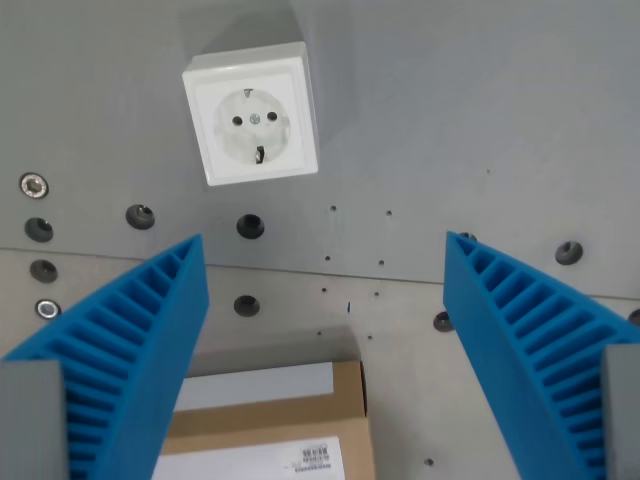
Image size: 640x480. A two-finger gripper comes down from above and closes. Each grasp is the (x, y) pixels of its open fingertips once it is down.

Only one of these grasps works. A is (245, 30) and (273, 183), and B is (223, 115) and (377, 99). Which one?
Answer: A

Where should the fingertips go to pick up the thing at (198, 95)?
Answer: [[182, 120], [332, 102]]

